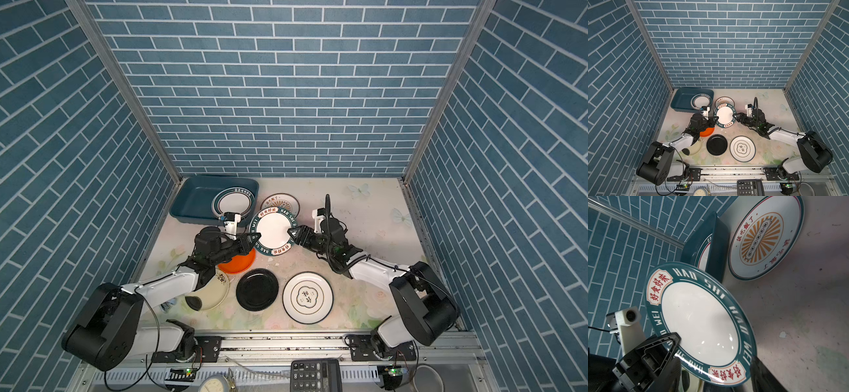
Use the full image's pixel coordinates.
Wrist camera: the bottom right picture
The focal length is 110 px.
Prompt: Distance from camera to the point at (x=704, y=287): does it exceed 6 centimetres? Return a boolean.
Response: True

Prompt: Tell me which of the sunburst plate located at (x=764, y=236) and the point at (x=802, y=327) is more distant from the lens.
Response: The sunburst plate located at (x=764, y=236)

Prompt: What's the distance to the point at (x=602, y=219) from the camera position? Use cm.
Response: 52.3 centimetres

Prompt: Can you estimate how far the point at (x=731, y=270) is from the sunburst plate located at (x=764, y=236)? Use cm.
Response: 10.4 centimetres

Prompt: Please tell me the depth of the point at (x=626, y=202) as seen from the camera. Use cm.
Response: 50.0 centimetres

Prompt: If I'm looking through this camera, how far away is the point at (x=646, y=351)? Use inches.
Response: 6.8 inches

